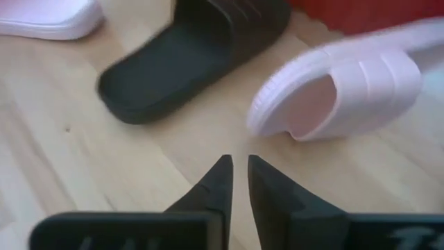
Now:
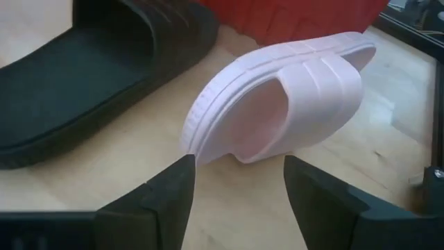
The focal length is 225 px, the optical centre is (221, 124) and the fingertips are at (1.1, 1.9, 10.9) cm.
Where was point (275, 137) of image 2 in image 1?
[322, 123]
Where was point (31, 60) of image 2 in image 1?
[141, 53]
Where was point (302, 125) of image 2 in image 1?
[348, 113]
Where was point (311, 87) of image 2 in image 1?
[361, 83]
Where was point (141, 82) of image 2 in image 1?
[219, 67]
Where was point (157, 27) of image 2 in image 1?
[236, 23]
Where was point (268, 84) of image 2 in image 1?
[321, 79]
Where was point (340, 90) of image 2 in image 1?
[393, 85]
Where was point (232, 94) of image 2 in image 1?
[289, 85]
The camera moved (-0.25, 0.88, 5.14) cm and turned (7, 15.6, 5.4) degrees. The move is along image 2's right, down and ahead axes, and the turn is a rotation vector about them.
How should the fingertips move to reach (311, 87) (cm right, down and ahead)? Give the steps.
In image 1: (361, 83)
Lens distortion: small
With the camera's turn undone = (361, 83) rotated by (-7, -15.6, -5.4) degrees = (283, 105)
Parallax in x = 283 - 311 = -28 px
Pixels from centre = 283 - 221 = 62 px
Depth = (focal length * move right - pixels from centre * move ahead) / parallax = (225 * (-0.25) - 62 * 5.14) / (-28) = (-56.25 - 318.68) / (-28) = -374.93 / (-28) = 13.4 cm
Right of the camera = (x - centre x) * depth / focal length = (311 - 221) * 13.4 / 225 = 5.4 cm
Down from the camera = (y - centre y) * depth / focal length = (87 - 124) * 13.4 / 225 = -2.2 cm
Offset = (right, down, depth) - fingertips = (5.4, -2.2, 13.4) - (1.1, 1.9, 10.9) = (4.3, -4.1, 2.5) cm
Between the fingers? no
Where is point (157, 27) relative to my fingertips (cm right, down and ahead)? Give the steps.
In image 1: (236, 23)
Lens distortion: small
With the camera's turn undone = (236, 23) rotated by (-7, -15.6, -5.4) degrees = (167, 55)
Parallax in y = 55 - 27 = 28 px
Pixels from centre = 55 - 124 = -69 px
Depth = (focal length * move down - pixels from centre * move ahead) / parallax = (225 * 0.88 - (-69) * 5.14) / 28 = (198 - (-354.66)) / 28 = 552.66 / 28 = 19.7 cm
Right of the camera = (x - centre x) * depth / focal length = (157 - 221) * 19.7 / 225 = -5.6 cm
Down from the camera = (y - centre y) * depth / focal length = (27 - 124) * 19.7 / 225 = -8.5 cm
Offset = (right, down, depth) - fingertips = (-5.6, -8.5, 19.7) - (1.1, 1.9, 10.9) = (-6.7, -10.4, 8.8) cm
Between the fingers? no
